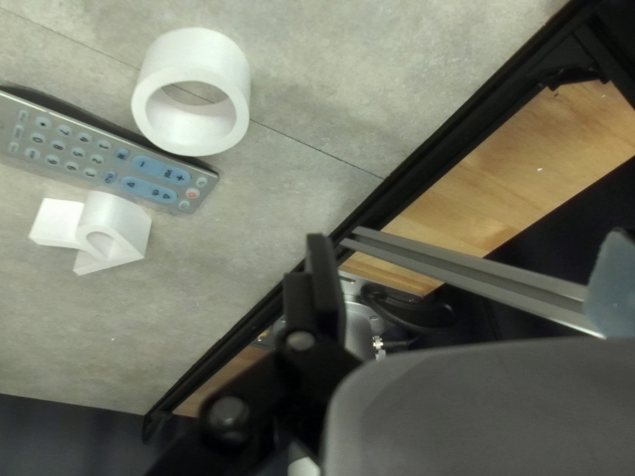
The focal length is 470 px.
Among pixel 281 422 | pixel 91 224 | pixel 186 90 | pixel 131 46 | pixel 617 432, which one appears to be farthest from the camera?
pixel 91 224

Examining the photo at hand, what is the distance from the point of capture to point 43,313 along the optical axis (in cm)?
50.1

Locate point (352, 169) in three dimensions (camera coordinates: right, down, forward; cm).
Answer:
(2.6, -5.2, 36.4)

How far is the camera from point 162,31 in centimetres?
27.1

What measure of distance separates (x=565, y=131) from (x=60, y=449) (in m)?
0.855

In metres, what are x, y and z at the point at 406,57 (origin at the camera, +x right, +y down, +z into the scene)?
(0.054, -0.110, 0.295)

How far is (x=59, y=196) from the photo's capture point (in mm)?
367

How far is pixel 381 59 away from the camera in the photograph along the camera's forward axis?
0.295 meters

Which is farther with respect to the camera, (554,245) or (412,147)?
(554,245)

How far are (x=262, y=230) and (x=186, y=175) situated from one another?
100 mm

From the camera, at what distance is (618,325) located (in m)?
0.148

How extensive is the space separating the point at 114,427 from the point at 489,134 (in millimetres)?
811

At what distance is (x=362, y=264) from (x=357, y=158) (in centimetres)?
12.7

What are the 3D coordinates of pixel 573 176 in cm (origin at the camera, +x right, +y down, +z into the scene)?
(20.1, -4.8, 38.9)

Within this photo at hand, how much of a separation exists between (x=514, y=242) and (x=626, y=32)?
22.9cm

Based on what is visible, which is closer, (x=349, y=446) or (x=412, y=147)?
(x=349, y=446)

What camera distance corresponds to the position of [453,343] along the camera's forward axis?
0.508 m

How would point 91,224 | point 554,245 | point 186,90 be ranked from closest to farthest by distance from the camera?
1. point 186,90
2. point 91,224
3. point 554,245

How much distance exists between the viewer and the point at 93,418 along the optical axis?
821 millimetres

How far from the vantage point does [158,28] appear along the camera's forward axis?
10.58 inches

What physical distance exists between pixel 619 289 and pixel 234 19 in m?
0.230

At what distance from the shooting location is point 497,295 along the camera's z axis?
267 millimetres

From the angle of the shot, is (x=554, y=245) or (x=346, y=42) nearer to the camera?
(x=346, y=42)
